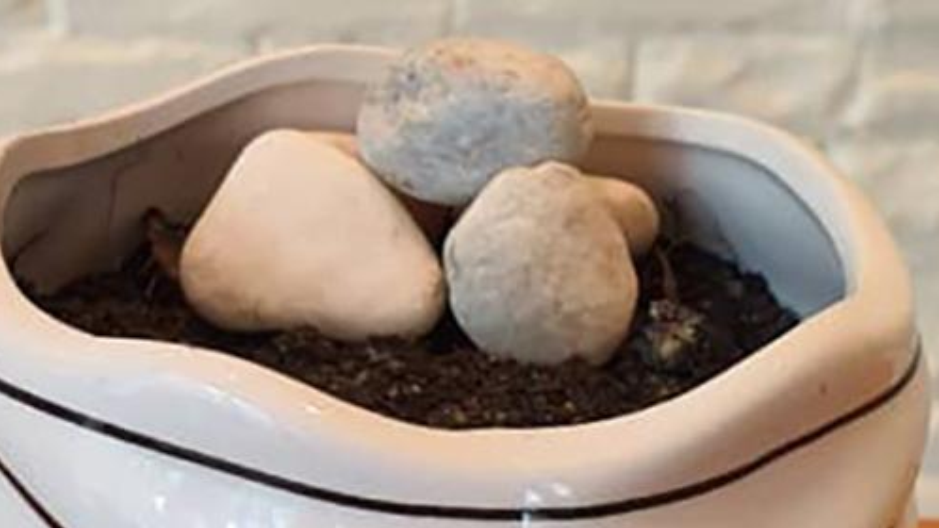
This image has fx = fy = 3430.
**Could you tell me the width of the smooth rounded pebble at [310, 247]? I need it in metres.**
About 0.04 m.

